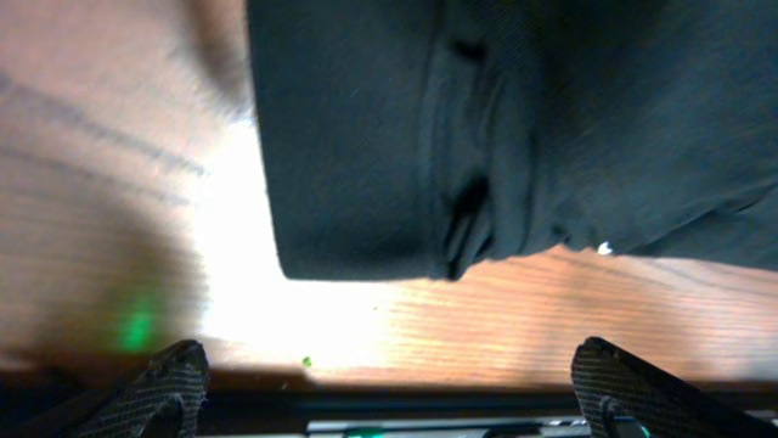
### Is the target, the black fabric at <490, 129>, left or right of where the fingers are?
It's right for the black fabric at <490, 129>.

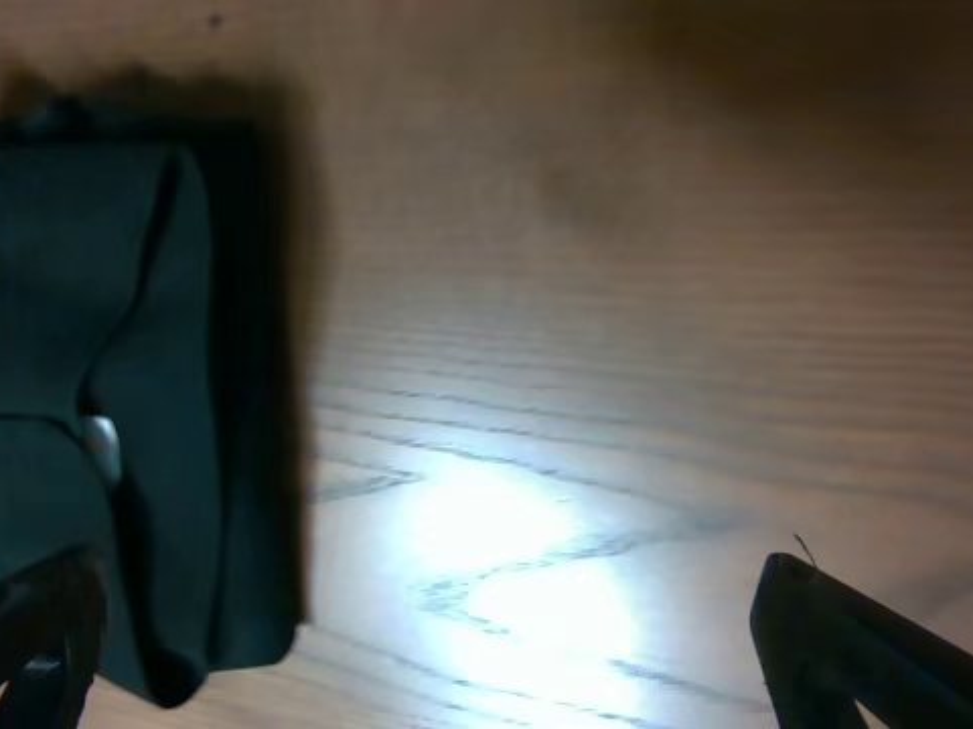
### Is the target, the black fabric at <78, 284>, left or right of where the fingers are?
It's left for the black fabric at <78, 284>.

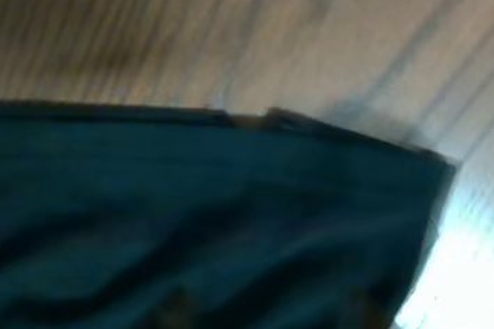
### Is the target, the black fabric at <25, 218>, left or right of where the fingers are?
It's left for the black fabric at <25, 218>.

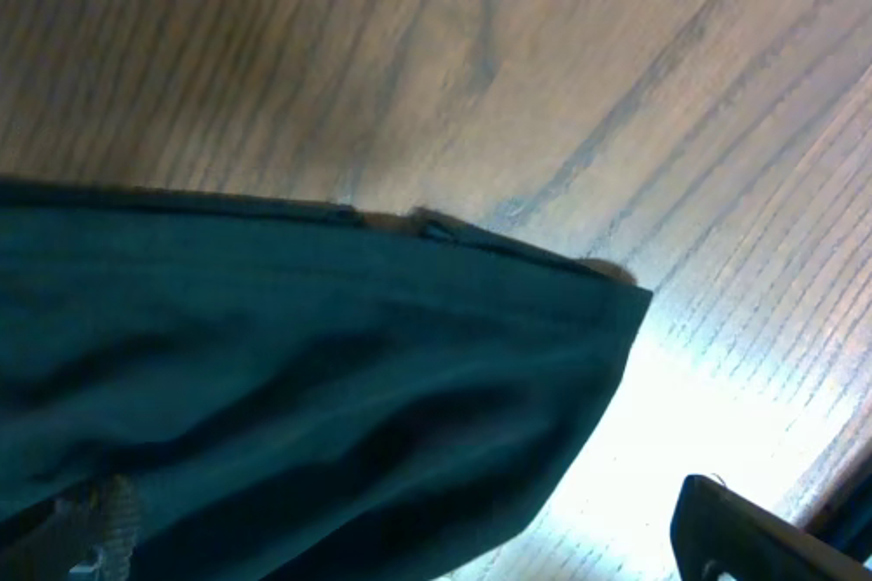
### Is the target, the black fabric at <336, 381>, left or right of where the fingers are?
It's left for the black fabric at <336, 381>.

